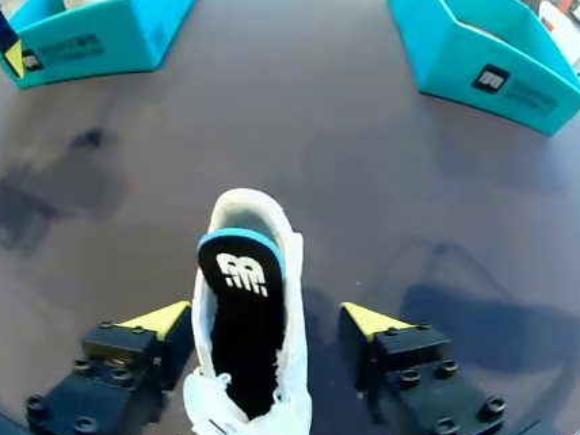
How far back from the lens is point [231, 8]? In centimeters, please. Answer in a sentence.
The estimated depth of point [231, 8] from the camera is 41.9 centimeters.

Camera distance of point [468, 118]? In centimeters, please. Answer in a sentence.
Point [468, 118] sits 37.4 centimeters from the camera.

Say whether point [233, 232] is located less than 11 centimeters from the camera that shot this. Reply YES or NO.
NO

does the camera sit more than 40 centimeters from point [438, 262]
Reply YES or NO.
NO

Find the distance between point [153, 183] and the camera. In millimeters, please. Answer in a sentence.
From the viewpoint of this photo, point [153, 183] is 306 millimeters away.

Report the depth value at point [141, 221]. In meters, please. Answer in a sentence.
From the lens, point [141, 221] is about 0.292 meters away.

